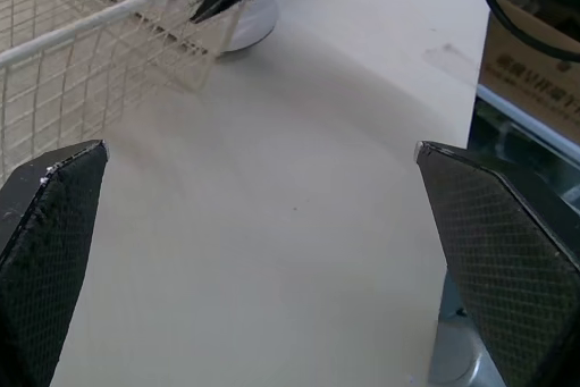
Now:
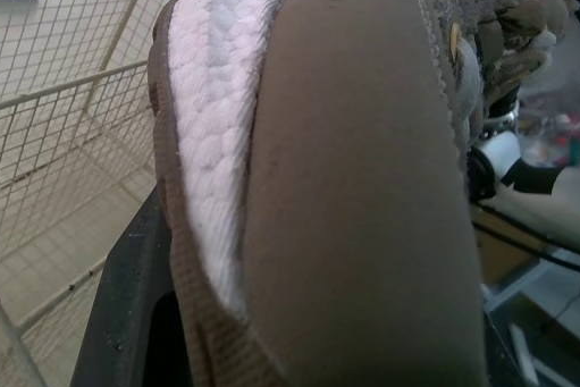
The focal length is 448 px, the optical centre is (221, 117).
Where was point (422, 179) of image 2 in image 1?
on the gripper
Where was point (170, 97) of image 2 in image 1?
moved
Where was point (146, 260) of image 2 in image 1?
on the gripper
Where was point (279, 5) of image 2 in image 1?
moved
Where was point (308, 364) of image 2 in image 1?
on the gripper
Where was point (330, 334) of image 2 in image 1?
on the gripper
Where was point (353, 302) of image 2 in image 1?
on the gripper
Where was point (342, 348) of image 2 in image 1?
on the gripper
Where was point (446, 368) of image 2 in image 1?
on the gripper
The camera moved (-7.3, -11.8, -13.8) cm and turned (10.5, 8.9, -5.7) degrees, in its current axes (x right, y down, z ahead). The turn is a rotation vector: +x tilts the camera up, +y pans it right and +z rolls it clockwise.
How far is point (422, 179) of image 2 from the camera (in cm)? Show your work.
Match in image 1: it moves with the camera, so can't triangulate
Depth by eye ≈ 6.2 cm
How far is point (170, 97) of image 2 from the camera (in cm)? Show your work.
Match in image 1: it moved, so can't triangulate
Depth by eye ≈ 6.6 cm
